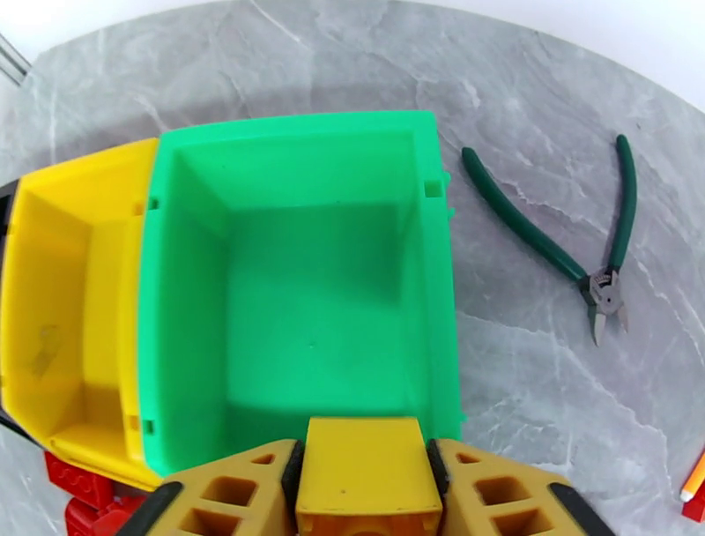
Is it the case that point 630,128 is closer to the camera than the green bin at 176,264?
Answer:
no
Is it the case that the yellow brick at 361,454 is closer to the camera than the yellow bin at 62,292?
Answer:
yes
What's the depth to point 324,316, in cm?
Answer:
19.8 cm from the camera.
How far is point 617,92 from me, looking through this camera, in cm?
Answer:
Its depth is about 22.5 cm.
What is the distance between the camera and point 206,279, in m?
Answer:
Close to 0.173 m.
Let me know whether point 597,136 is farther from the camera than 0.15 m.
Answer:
yes
